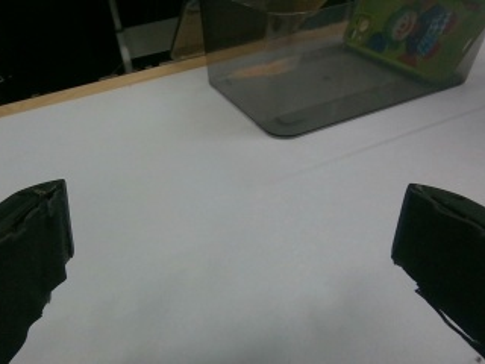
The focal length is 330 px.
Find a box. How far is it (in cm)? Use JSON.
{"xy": [319, 61], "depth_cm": 24.4}
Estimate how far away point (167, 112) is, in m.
0.34
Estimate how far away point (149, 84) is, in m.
0.41
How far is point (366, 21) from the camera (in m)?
0.24
